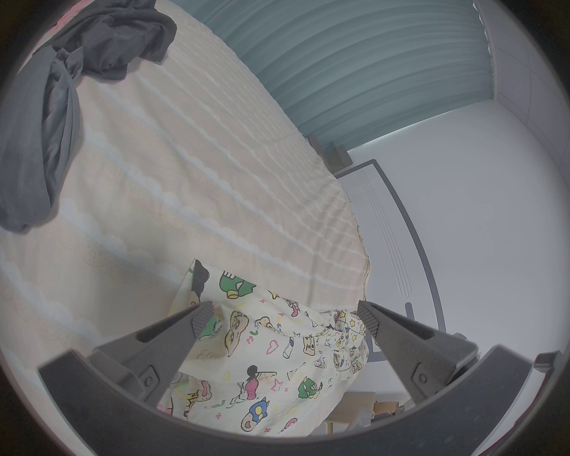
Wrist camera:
Q1. Is the gap between the camera and point column 254, row 299 smaller than 10 cm? (yes/no)
A1. no

Q2. between point column 183, row 112 and point column 412, row 210 which is further from camera
A2. point column 412, row 210

Q3. Based on this photo, what's the distance between point column 242, row 134 and point column 327, row 222? A rough figure will do.
A3. 44 cm

Q4. If I'm looking through this camera, how far away is point column 398, row 194? A rough figure will do.
A4. 98 cm

Q5. camera to point column 225, row 195 distance pls
A rough figure will do.
A5. 23 cm

